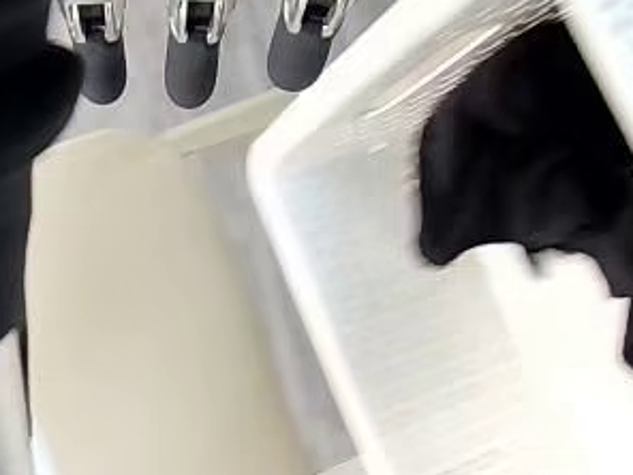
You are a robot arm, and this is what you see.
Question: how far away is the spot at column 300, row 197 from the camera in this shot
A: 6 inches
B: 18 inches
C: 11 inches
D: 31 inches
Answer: B

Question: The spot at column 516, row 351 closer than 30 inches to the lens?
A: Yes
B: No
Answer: A

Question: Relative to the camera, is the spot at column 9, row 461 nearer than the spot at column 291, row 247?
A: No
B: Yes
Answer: B

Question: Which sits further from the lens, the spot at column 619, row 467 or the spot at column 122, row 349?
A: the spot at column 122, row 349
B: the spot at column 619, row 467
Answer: A

